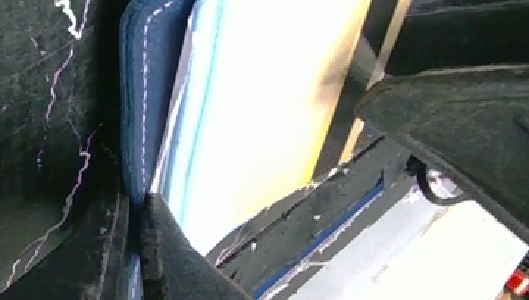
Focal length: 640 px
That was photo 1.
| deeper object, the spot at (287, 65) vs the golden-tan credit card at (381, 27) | golden-tan credit card at (381, 27) |
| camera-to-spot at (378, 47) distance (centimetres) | 19 |
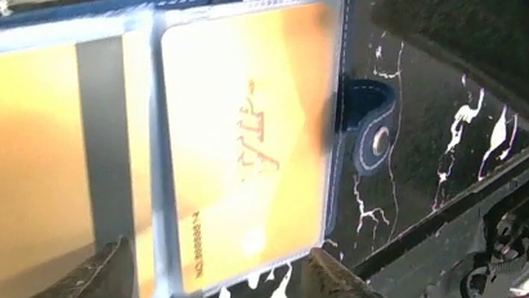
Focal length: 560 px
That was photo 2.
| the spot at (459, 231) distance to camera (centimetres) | 32 |
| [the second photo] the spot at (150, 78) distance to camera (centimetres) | 14 |
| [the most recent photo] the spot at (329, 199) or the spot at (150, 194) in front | spot at (150, 194) |
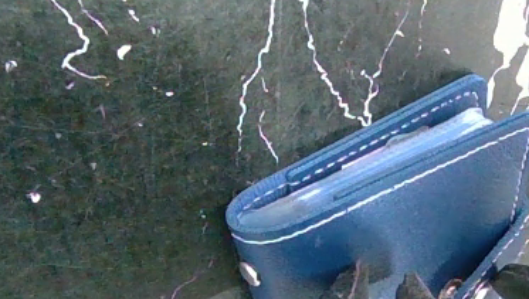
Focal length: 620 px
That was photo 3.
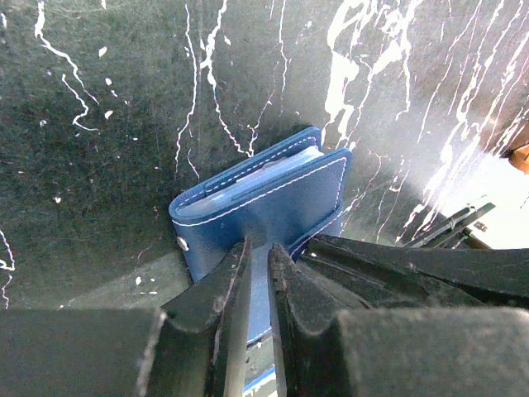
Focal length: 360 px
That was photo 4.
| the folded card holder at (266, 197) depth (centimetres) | 14 |
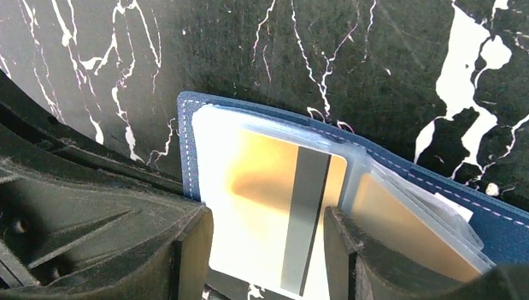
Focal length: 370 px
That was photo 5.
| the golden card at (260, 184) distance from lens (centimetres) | 16 |
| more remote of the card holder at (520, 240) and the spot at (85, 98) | spot at (85, 98) |
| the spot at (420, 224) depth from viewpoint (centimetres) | 12 |
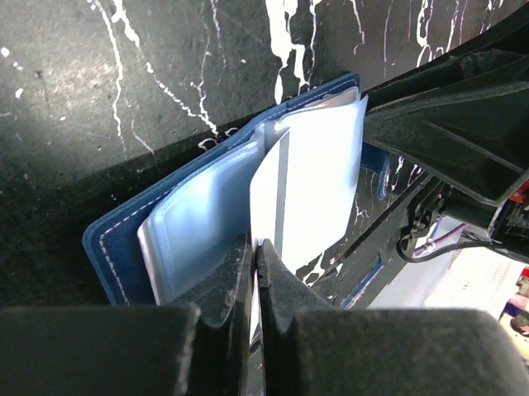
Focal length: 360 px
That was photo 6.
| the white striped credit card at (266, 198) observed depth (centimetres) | 15 |
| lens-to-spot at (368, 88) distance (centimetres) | 21 |
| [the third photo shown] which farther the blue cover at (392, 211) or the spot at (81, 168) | blue cover at (392, 211) |
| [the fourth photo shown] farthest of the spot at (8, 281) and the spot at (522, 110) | spot at (522, 110) |
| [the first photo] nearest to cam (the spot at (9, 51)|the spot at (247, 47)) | spot at (9, 51) |
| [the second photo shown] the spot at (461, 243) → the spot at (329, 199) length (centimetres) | 15 |
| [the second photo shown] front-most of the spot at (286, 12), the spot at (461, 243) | spot at (286, 12) |
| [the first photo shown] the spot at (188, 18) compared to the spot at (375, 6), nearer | spot at (188, 18) |
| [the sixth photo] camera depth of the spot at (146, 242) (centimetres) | 11 |
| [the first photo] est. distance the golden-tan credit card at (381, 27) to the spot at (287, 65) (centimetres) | 4 |
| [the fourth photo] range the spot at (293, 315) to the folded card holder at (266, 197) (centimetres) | 7 |
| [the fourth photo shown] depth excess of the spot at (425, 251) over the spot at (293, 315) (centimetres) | 6 |
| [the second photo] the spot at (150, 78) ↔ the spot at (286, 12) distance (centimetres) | 5 |
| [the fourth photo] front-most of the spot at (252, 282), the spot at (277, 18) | spot at (277, 18) |
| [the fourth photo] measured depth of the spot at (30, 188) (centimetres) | 10 |
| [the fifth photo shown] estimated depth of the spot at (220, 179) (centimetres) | 17 |
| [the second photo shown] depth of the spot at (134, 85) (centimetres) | 14 |
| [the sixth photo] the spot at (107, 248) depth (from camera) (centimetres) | 11 |
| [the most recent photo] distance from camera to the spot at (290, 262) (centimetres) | 19 |
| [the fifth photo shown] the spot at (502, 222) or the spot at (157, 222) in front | spot at (502, 222) |
